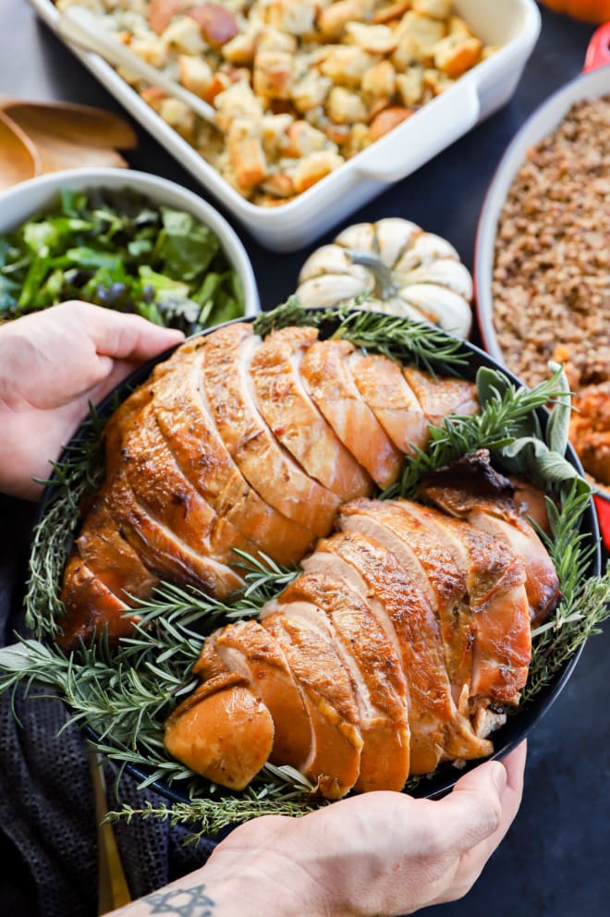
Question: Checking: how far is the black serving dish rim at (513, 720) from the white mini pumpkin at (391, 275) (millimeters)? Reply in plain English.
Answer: Measured point to point, the black serving dish rim at (513, 720) and the white mini pumpkin at (391, 275) are 296mm apart.

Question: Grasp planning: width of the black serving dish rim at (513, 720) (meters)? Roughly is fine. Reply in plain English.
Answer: The black serving dish rim at (513, 720) measures 0.25m across.

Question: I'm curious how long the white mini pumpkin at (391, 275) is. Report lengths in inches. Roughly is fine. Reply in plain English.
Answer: The overall length of the white mini pumpkin at (391, 275) works out to 4in.

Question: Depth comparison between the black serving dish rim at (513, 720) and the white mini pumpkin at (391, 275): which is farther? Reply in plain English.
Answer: From the camera's viewpoint, the farther of the black serving dish rim at (513, 720) and the white mini pumpkin at (391, 275) is the white mini pumpkin.

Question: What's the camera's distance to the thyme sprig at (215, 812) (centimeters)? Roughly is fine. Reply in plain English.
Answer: The estimated depth of the thyme sprig at (215, 812) from the camera is 56cm.

